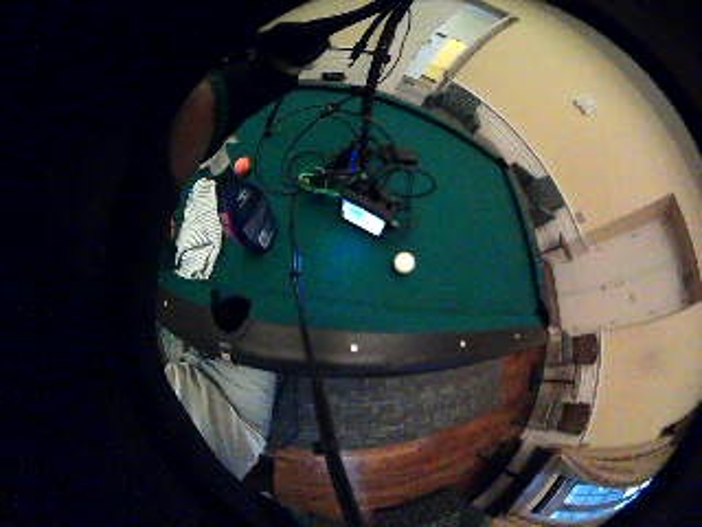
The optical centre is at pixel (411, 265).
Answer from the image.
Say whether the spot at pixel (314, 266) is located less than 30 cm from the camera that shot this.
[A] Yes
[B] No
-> B
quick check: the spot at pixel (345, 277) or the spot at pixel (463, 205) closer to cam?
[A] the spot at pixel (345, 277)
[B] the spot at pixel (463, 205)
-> A
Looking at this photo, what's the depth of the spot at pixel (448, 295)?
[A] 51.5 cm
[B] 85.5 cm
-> A
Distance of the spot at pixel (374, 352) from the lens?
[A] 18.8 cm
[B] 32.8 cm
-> B
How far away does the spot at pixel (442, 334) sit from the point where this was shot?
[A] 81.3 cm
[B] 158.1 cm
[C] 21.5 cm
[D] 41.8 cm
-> D
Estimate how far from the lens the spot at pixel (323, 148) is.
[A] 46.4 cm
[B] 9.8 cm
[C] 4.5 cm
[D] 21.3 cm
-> A
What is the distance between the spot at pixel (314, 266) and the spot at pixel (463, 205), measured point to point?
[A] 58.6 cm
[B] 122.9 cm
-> A
